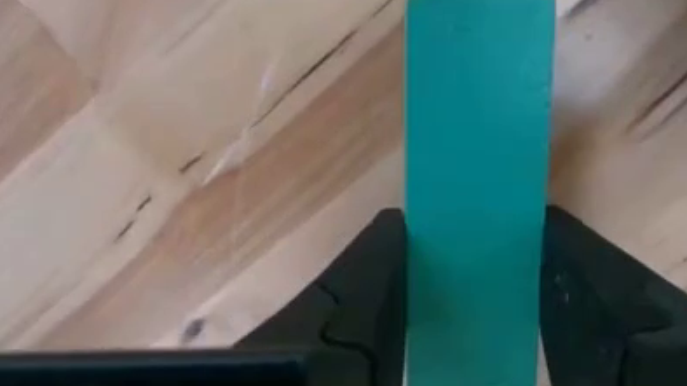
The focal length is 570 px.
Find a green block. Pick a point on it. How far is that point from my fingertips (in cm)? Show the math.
Where the fingertips would meet: pixel (465, 231), depth ≈ 10.9 cm
Green block: pixel (480, 35), depth ≈ 9.2 cm
Forward = object depth − fingertip depth = 9.2 − 10.9 = -1.7 cm
Right of the fingertips ≈ 0.1 cm
Down from the fingertips ≈ -3.5 cm
Distance = √(forward² + right² + down²) = √((-1.7)² + 0.1² + (-3.5)²) = 3.9 cm
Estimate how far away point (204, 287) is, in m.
0.12
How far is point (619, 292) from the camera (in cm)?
7.1
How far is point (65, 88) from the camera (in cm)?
11.4
